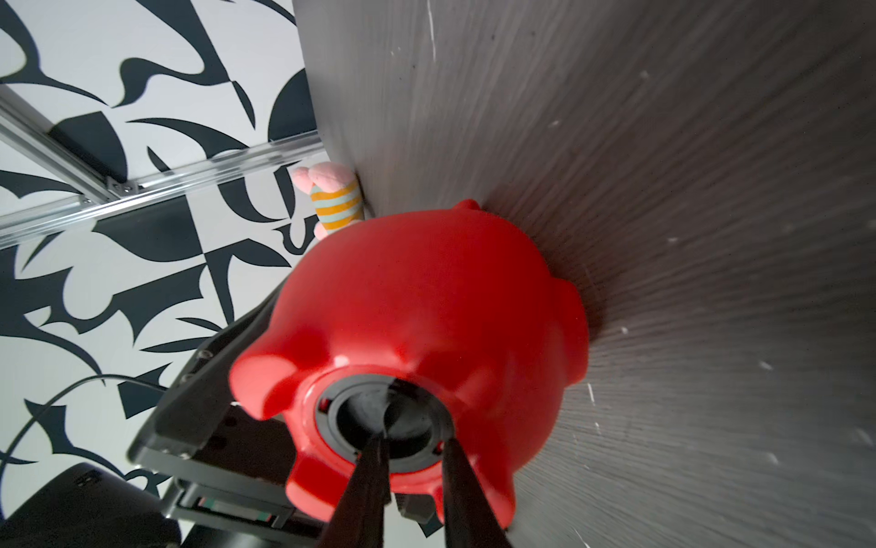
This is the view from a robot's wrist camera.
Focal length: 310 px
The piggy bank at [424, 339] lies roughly 39 millimeters from the fingertips.
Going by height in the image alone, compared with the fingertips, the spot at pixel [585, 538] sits lower.
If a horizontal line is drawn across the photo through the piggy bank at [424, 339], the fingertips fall below it.
